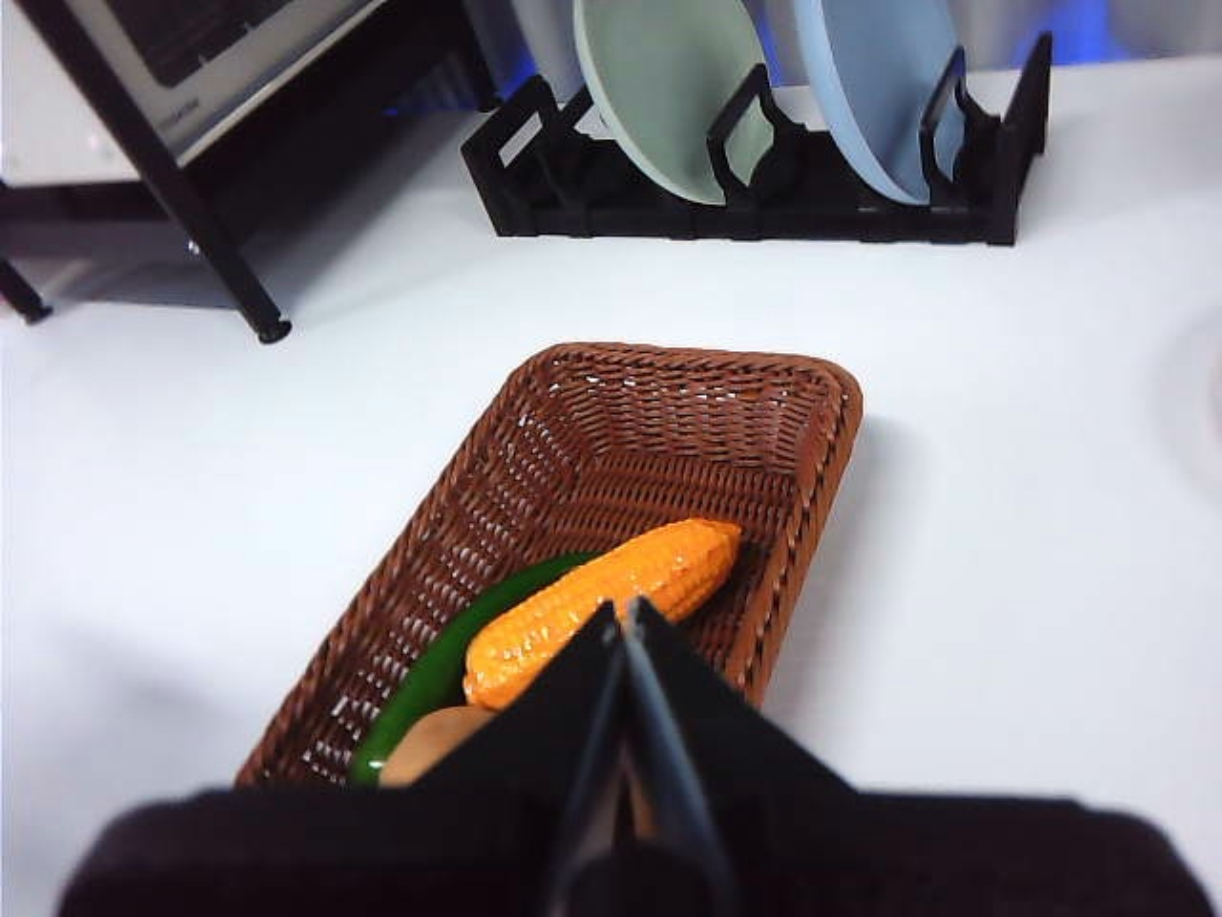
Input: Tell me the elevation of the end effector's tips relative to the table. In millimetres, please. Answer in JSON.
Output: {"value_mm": 242}
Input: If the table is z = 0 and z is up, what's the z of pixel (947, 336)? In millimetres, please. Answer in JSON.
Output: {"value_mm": 0}
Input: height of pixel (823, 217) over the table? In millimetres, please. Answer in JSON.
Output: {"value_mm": 17}
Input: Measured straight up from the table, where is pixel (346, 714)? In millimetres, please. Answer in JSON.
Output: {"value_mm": 45}
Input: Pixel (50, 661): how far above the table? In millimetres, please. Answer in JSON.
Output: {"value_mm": 0}
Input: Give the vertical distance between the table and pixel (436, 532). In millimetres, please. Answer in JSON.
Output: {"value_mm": 58}
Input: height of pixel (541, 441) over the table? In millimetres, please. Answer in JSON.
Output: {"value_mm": 38}
